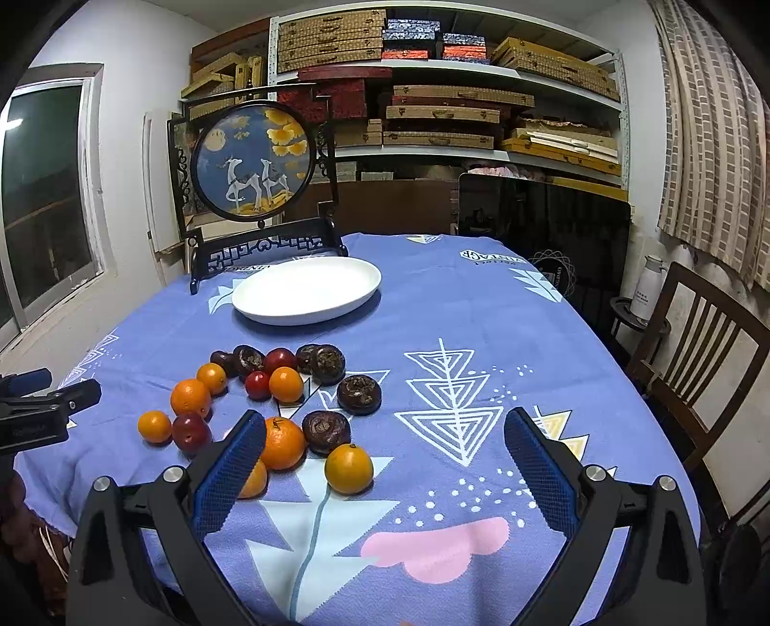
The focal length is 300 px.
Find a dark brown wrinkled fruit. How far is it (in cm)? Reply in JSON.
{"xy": [359, 394], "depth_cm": 27.5}
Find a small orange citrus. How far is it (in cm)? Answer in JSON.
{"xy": [284, 446], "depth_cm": 21.1}
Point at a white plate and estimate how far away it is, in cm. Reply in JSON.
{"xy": [311, 290], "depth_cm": 52.8}
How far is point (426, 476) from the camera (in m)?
0.215
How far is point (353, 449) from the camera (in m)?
0.204
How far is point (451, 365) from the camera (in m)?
0.341
